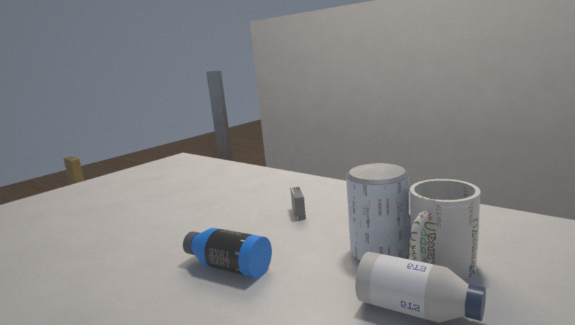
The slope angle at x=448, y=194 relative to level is 90 degrees.
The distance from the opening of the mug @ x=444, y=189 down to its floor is 92 millimeters.
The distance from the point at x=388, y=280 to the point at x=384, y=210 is 99 millimeters.
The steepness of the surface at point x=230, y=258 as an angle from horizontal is 78 degrees.
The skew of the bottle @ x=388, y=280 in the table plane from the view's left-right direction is 33 degrees.
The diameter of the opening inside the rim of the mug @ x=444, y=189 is 64 millimeters.
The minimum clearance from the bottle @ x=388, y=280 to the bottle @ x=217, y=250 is 128 millimeters.
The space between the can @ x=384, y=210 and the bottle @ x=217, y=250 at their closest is 100 millimeters.
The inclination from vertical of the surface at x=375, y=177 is 88 degrees.
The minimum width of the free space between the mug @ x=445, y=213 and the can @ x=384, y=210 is 4 millimeters.
